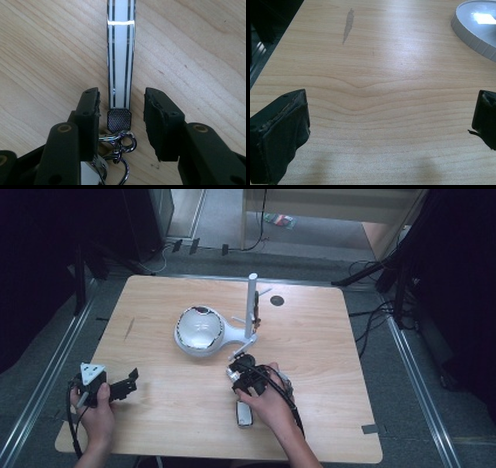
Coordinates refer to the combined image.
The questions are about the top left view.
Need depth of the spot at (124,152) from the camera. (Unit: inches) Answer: 4.7 inches
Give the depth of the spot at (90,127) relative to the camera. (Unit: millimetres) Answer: 71 millimetres
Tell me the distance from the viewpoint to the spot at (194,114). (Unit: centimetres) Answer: 12.3 centimetres
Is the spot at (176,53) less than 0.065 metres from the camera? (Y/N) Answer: N
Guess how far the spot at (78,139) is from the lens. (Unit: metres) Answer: 0.062 metres
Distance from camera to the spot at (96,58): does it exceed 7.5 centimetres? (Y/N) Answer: Y
